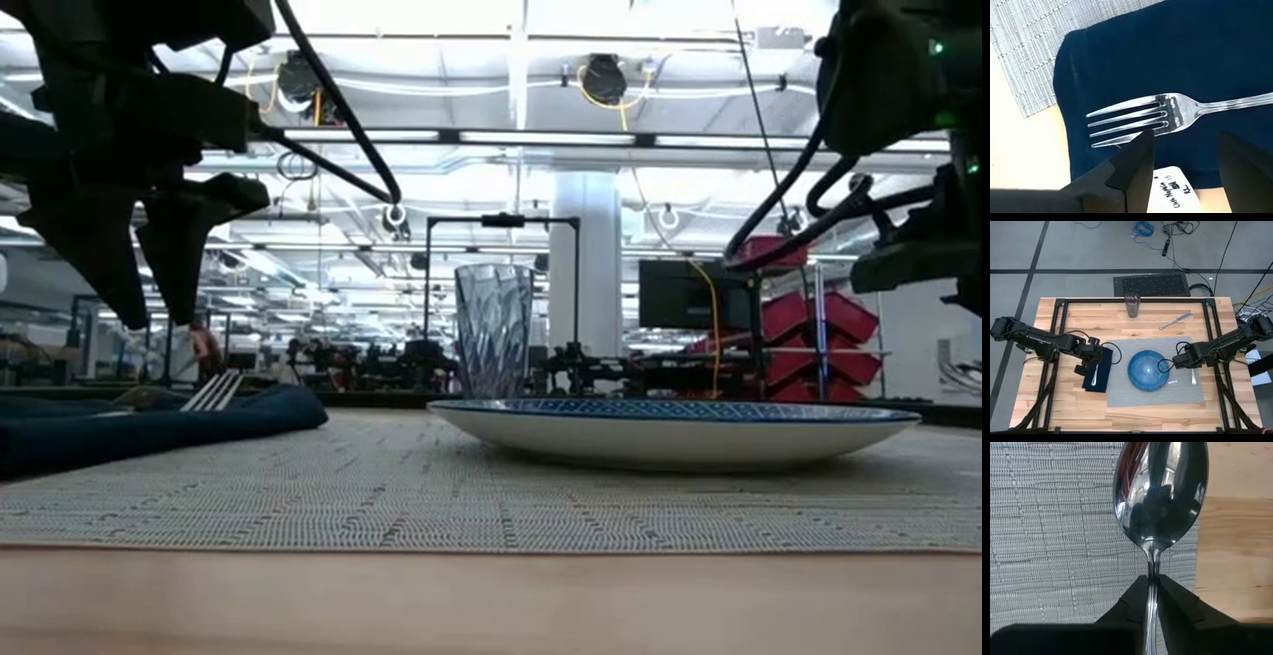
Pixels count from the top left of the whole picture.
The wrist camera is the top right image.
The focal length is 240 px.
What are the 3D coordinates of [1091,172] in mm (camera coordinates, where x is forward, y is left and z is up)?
(70, 11, -18)

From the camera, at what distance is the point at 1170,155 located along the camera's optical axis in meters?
0.17

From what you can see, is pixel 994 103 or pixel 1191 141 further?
pixel 994 103

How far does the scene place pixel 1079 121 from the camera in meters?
0.17

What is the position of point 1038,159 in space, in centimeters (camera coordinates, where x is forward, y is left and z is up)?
(21.1, 7.5, -4.3)

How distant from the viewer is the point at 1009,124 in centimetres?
21.4

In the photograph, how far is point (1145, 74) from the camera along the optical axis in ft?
0.54

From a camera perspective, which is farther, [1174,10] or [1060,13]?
[1060,13]

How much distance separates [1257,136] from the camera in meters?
0.15

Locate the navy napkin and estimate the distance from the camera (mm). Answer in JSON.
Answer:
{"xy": [1260, 37], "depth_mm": 141}

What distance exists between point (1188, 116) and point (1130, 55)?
56 millimetres

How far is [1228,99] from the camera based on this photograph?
152 millimetres

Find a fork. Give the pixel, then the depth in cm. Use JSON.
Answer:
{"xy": [1238, 105], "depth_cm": 15.1}

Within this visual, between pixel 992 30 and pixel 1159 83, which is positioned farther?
pixel 992 30

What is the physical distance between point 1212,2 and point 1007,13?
0.512 ft

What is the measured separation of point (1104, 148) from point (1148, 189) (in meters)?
0.08

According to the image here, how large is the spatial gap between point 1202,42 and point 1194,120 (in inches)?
2.03

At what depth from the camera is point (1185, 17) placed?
151mm

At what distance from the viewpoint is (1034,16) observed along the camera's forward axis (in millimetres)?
194
